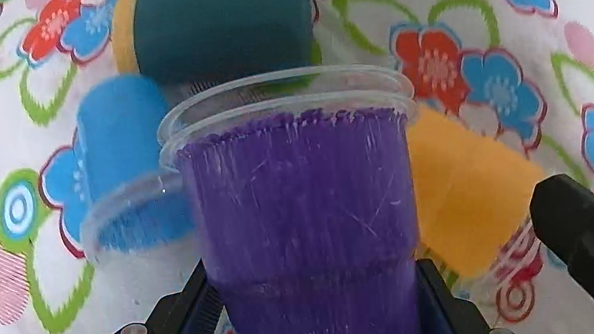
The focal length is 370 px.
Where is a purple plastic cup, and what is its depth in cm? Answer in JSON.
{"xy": [292, 162], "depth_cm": 7.8}
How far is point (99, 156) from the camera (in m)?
0.146
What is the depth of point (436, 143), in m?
0.161
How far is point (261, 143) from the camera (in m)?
0.078
